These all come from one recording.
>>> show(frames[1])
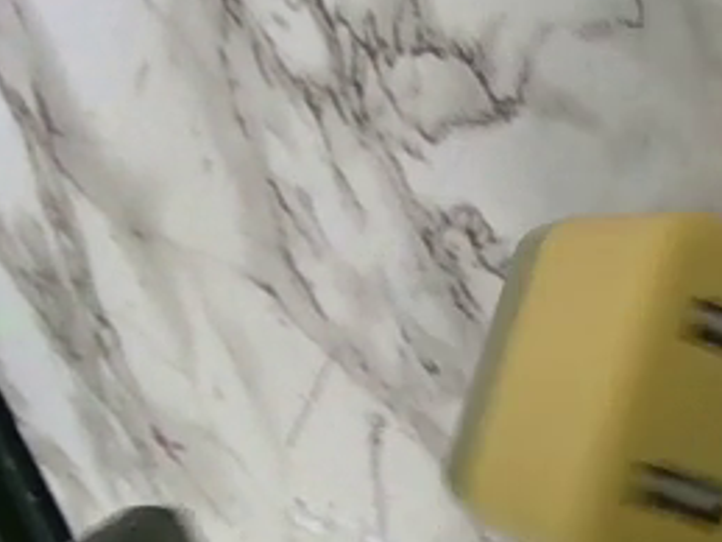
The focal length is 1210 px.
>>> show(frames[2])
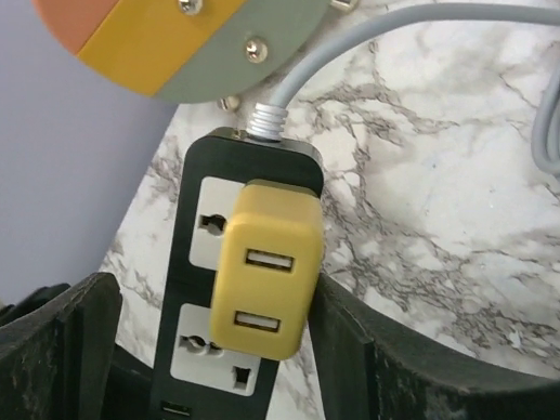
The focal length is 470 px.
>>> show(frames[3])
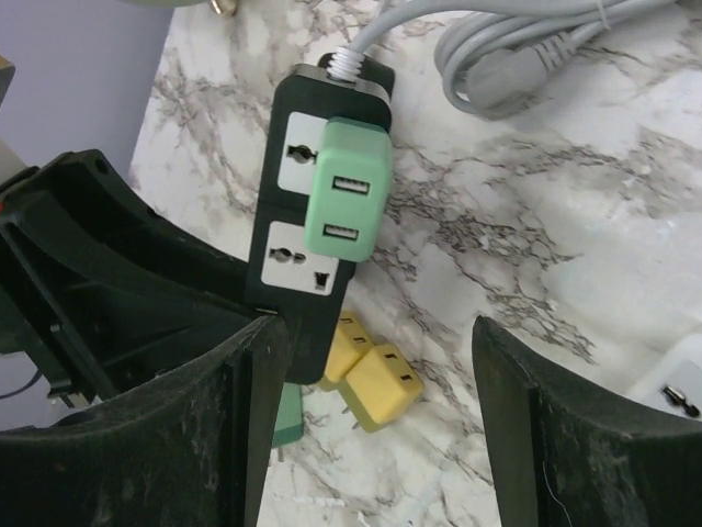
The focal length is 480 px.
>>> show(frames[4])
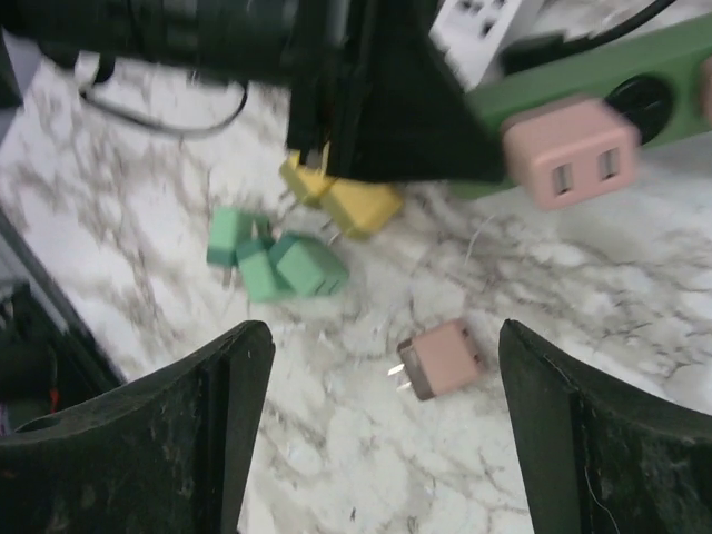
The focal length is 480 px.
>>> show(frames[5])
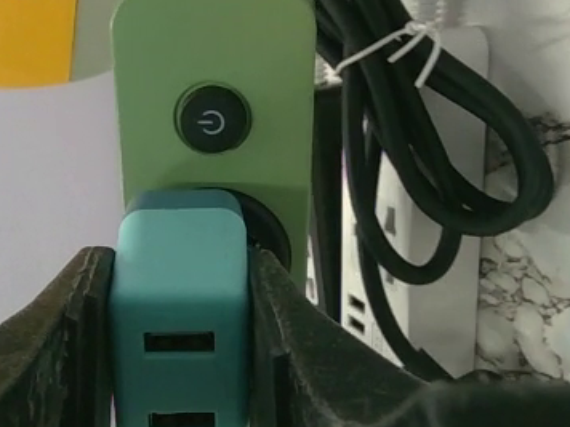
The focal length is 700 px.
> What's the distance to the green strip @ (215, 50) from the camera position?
approximately 144 mm
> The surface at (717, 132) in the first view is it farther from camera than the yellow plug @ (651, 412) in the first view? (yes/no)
yes
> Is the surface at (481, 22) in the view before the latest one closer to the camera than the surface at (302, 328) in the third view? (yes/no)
no
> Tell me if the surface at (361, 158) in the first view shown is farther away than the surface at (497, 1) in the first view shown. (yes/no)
yes
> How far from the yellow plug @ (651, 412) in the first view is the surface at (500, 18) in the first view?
approximately 86 mm
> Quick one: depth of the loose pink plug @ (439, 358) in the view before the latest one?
approximately 301 mm
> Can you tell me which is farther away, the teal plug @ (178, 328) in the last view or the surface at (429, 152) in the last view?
the surface at (429, 152) in the last view
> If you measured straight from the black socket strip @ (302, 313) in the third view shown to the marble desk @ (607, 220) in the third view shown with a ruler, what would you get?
approximately 166 mm
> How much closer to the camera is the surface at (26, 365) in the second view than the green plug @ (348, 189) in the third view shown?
82 mm
